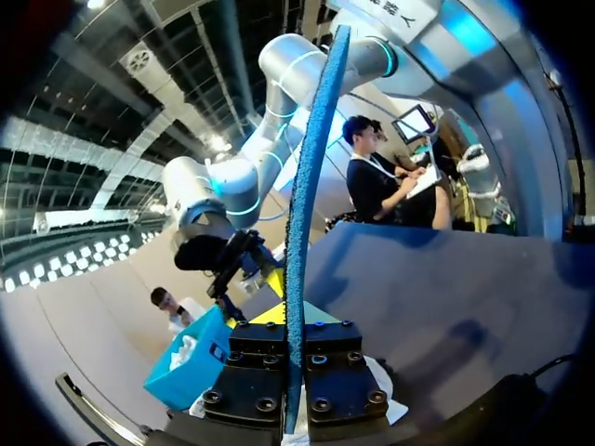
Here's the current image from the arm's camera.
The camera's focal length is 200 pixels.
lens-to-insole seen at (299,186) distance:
7.0 cm.
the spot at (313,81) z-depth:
28.0 cm.
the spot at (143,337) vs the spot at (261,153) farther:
The spot at (143,337).
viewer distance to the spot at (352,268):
54.4 cm.
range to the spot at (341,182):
215.1 cm.
